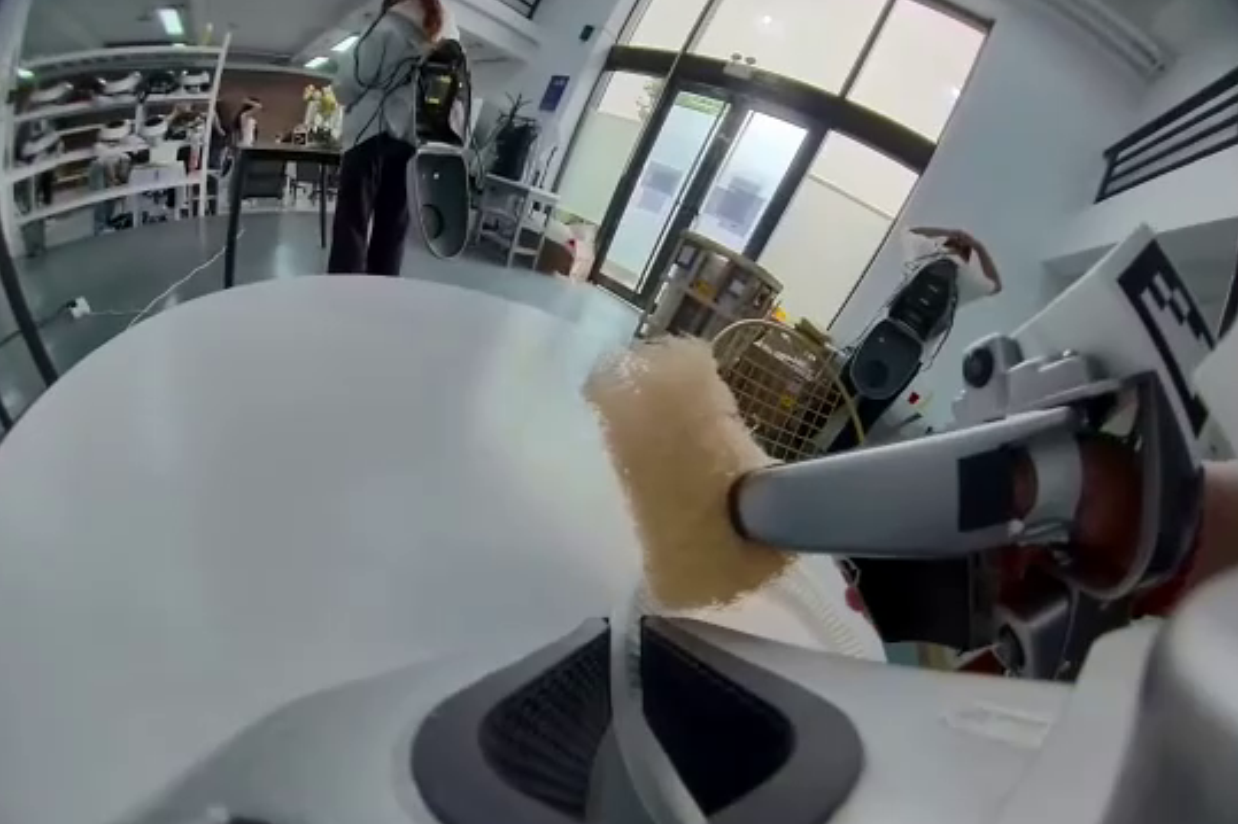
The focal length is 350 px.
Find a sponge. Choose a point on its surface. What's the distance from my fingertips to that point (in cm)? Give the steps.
Where the fingertips would meet: pixel (642, 613), depth ≈ 11.0 cm
Sponge: pixel (681, 444), depth ≈ 11.2 cm
Forward = object depth - fingertip depth = 11.2 - 11.0 = 0.2 cm
Right of the fingertips ≈ 1.2 cm
Down from the fingertips ≈ -5.6 cm
Straight-line distance = √(forward² + right² + down²) = √(0.2² + 1.2² + (-5.6)²) = 5.7 cm
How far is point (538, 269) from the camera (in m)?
3.241
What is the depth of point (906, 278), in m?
1.492
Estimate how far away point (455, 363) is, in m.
0.219
